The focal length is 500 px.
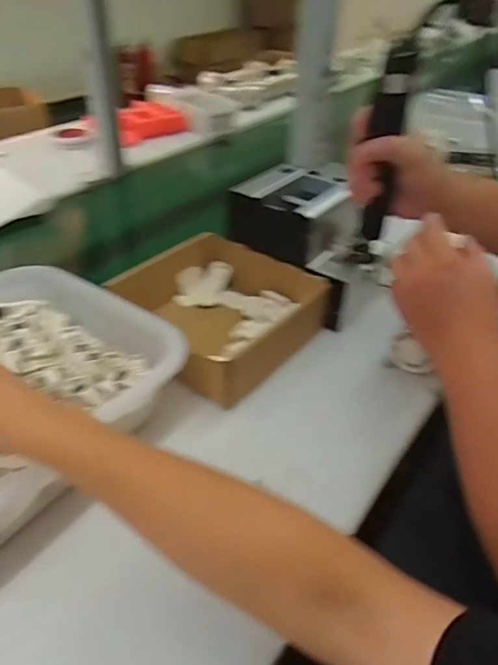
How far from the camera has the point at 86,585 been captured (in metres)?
0.379

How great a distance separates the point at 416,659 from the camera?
0.248 metres

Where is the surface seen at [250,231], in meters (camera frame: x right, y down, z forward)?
(0.002, -0.128, 0.634)

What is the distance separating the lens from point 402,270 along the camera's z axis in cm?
48.8

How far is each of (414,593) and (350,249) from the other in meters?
0.422

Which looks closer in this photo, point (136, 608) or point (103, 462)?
point (103, 462)

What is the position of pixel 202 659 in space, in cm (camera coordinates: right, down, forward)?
(-3.2, 22.5, 34.4)

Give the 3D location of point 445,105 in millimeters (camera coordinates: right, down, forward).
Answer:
(511, -590, 1296)

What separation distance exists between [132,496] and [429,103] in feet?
4.560

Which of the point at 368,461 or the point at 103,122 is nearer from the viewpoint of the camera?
the point at 368,461

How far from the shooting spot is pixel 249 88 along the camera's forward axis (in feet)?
4.575

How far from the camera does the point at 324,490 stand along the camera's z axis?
1.542 ft

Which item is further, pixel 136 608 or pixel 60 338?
pixel 60 338

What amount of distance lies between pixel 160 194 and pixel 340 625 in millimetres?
1094

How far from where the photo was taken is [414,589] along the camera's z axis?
0.272m

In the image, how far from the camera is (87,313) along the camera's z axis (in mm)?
558

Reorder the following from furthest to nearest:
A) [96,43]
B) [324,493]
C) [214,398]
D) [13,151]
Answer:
[13,151], [96,43], [214,398], [324,493]

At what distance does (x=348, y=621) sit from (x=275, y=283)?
435 mm

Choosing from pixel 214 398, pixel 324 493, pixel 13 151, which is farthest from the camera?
pixel 13 151

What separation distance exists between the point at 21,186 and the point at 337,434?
2.379ft

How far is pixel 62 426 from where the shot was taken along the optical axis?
321 millimetres

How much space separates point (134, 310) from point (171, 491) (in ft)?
0.799

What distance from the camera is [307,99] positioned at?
692mm
